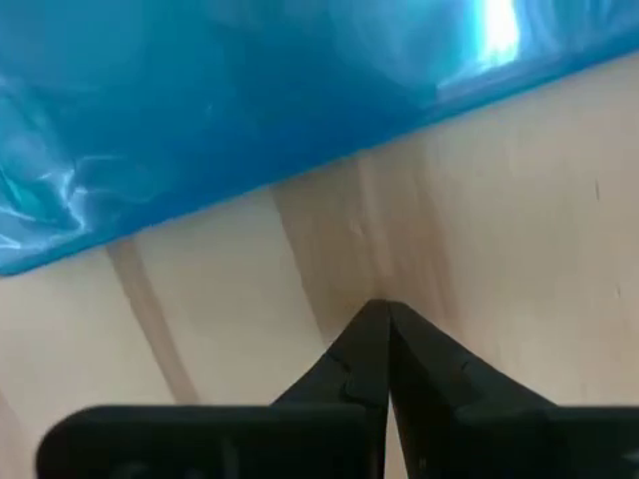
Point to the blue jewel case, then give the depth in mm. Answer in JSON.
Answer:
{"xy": [250, 92], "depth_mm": 91}

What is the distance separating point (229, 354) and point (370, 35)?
0.264 ft

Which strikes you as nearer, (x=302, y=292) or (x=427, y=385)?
(x=427, y=385)

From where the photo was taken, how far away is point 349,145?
93 mm

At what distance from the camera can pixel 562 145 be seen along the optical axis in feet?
0.307

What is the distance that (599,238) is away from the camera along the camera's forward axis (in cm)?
9.8

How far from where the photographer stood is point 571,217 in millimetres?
97

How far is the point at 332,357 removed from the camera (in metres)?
0.072

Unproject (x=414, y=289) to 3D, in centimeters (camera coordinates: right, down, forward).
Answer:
(2.3, 1.2, 10.3)

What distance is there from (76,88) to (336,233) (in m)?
0.062

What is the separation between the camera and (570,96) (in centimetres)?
9.1

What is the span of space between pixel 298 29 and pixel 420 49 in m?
0.025

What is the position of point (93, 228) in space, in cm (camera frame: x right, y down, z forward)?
(-5.0, -0.3, 9.9)

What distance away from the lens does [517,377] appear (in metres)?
0.108

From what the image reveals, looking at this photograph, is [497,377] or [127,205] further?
[127,205]

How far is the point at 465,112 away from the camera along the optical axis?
92mm

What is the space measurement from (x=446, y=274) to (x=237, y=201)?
5.2 centimetres
